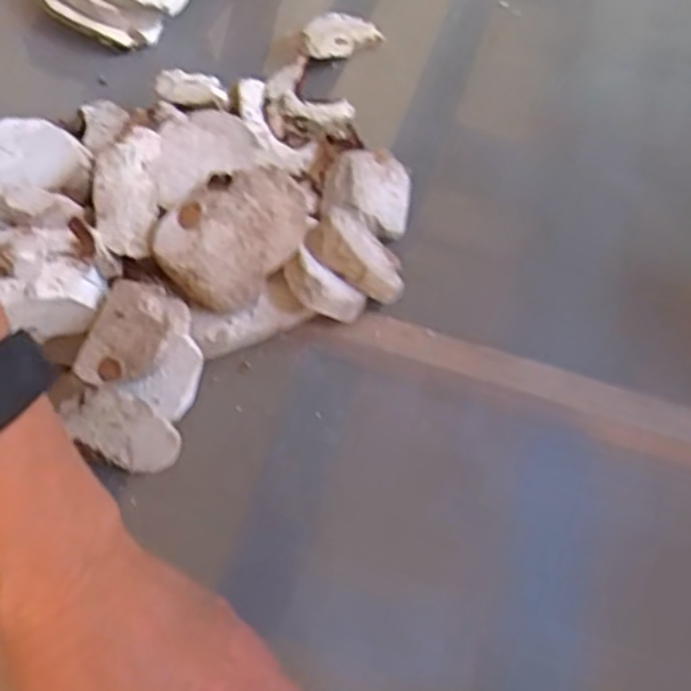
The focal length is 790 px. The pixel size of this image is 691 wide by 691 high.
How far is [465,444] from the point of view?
0.42 metres

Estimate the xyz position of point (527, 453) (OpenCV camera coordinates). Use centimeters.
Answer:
(9.8, 5.8, 42.4)

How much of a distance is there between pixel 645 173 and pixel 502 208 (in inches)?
4.11

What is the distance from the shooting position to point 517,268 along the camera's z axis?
599 millimetres

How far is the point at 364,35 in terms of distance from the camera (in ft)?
1.94

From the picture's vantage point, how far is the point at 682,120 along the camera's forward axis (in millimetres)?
610

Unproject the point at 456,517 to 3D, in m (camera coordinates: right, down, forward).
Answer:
(0.057, 0.089, 0.409)

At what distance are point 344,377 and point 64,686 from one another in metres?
0.22

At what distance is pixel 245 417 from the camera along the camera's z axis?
42.1 centimetres

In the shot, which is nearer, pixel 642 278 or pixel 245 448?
pixel 245 448

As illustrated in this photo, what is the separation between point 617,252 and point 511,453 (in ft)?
0.74

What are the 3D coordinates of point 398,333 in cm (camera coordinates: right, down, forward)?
(3.1, -0.7, 45.4)

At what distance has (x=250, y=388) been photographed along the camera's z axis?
42.8cm

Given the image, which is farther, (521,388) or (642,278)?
(642,278)

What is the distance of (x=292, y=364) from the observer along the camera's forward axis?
17.23 inches

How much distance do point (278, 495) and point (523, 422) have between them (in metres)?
0.14

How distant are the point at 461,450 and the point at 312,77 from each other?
323mm

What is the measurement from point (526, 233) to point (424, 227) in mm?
77

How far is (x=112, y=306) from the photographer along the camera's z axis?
1.315 ft

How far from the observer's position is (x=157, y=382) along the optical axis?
0.41m
